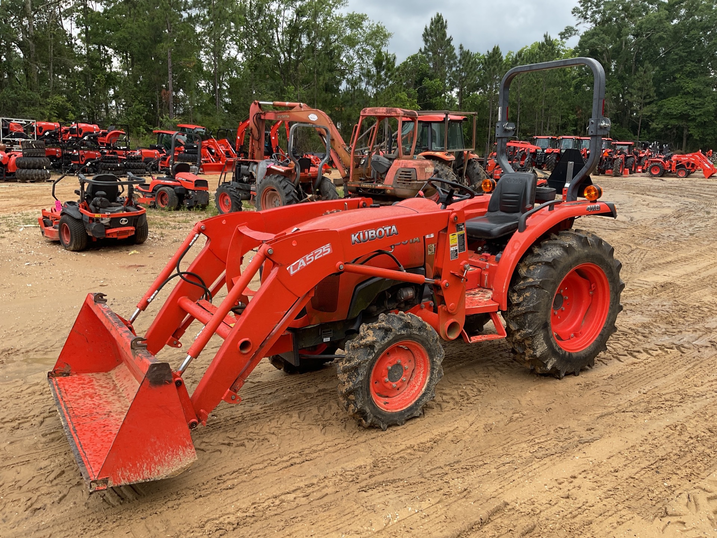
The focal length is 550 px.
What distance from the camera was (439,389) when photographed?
410cm

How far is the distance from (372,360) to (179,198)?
1028 centimetres

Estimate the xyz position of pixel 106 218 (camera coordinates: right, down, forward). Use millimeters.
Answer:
(-3748, -747, 8156)

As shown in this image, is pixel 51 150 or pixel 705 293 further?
pixel 51 150

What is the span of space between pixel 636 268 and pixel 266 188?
694 cm

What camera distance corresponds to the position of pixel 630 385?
4180 mm

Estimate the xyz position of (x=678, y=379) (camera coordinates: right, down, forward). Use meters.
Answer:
(2.50, 0.86, 4.29)

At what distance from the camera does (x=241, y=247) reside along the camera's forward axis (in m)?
3.74

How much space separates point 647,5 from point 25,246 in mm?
54742

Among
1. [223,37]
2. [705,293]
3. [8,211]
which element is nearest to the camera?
[705,293]

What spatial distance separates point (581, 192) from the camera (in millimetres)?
4918

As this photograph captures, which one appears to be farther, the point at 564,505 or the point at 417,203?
the point at 417,203

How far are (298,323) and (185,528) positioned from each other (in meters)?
1.36

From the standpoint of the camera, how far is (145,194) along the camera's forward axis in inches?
499

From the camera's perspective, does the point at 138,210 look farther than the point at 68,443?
Yes

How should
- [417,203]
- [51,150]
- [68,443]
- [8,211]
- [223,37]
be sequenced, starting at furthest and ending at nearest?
1. [223,37]
2. [51,150]
3. [8,211]
4. [417,203]
5. [68,443]

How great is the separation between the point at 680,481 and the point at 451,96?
140 ft

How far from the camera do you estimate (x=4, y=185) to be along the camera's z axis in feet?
54.7

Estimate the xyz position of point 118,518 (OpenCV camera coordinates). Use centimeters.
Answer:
(-117, 122, 268)

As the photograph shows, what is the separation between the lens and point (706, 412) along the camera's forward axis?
3.75m

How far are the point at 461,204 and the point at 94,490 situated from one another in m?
3.43

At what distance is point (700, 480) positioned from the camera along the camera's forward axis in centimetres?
299

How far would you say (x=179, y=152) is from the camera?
20312 millimetres
